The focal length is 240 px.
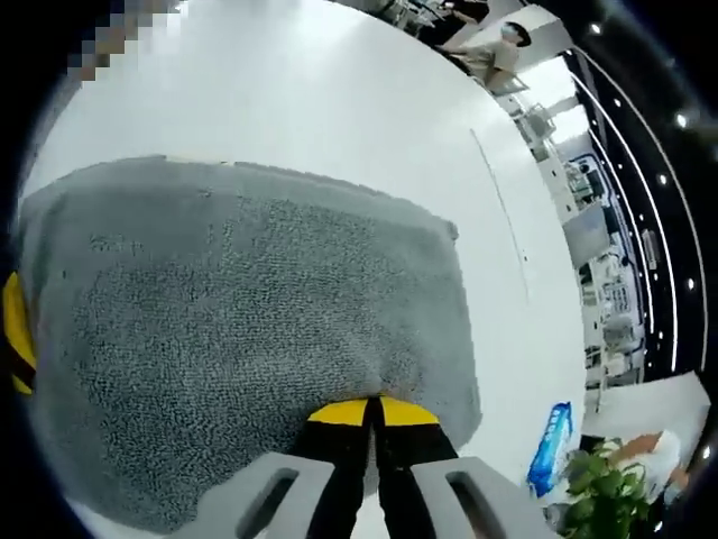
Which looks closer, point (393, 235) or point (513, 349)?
point (393, 235)

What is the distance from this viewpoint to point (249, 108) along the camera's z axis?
11.4cm

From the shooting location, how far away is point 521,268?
273 millimetres

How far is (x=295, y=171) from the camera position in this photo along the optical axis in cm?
12.5

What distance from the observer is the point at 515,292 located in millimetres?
248

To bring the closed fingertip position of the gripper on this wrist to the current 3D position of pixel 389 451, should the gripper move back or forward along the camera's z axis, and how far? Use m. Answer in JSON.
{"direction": "back", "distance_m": 0.065}

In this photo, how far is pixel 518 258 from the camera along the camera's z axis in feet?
0.904

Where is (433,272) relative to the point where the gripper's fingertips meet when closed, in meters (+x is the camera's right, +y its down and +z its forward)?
(0.030, -0.065, 0.019)

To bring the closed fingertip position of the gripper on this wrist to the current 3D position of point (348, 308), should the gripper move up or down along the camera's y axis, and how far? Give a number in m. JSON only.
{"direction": "up", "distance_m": 0.046}

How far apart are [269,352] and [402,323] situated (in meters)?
0.069

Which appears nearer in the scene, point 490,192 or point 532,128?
point 490,192

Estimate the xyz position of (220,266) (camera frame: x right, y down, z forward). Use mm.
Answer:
(-60, -8, 82)

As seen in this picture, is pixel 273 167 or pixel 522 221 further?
pixel 522 221

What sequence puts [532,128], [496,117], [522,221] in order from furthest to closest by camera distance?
[532,128] → [496,117] → [522,221]

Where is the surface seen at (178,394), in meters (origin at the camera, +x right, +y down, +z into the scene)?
(-0.072, 0.041, 0.062)

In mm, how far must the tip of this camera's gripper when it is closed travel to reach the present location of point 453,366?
44

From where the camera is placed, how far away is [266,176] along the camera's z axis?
101 mm

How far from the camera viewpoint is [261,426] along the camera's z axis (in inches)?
3.01

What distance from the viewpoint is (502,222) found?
26.7 centimetres

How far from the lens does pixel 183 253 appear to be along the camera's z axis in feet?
0.241

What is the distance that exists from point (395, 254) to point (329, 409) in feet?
0.287

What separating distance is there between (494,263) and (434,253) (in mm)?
119

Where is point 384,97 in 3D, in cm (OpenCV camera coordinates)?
(1.7, -20.5, 19.4)

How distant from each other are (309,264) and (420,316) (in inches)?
2.68

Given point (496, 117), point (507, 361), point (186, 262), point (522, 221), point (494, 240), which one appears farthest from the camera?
point (496, 117)

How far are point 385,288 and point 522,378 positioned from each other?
0.765ft

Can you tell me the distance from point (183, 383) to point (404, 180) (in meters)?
0.193
